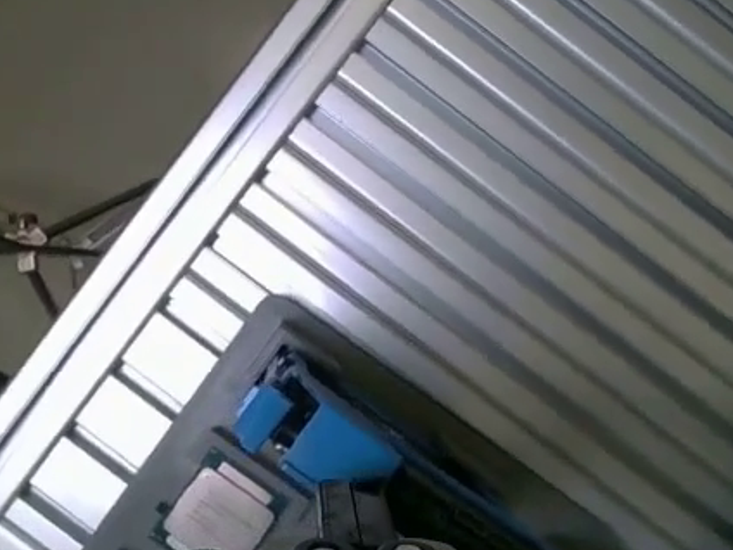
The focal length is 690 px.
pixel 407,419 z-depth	337 mm
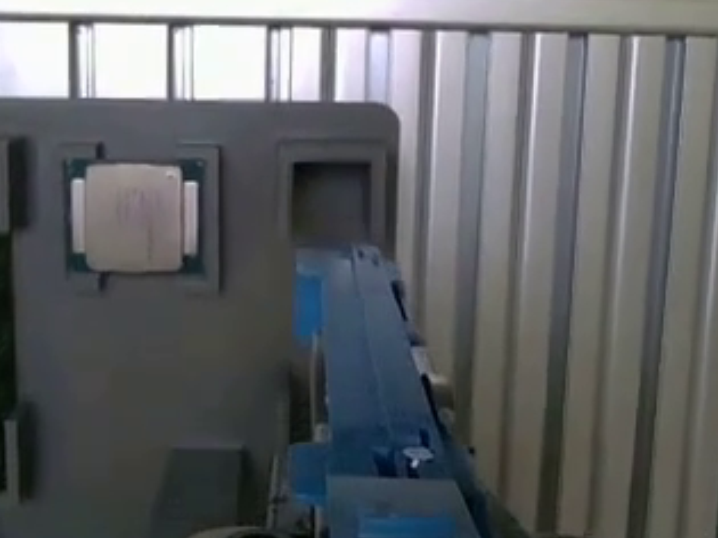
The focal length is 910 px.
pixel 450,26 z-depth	363 mm
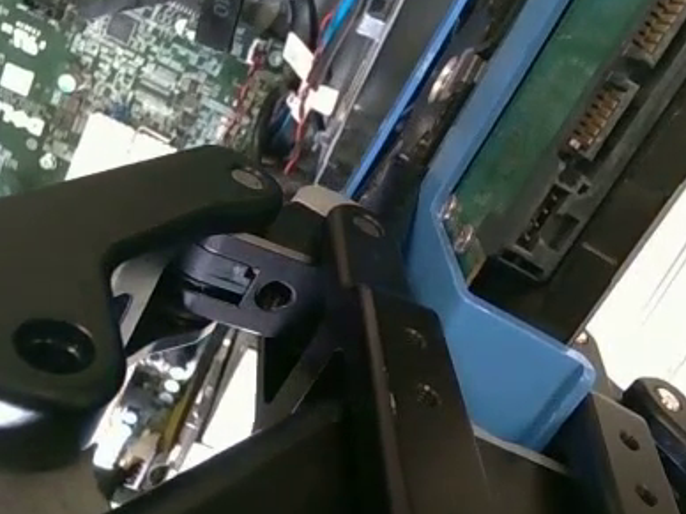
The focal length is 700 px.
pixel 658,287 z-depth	431 mm
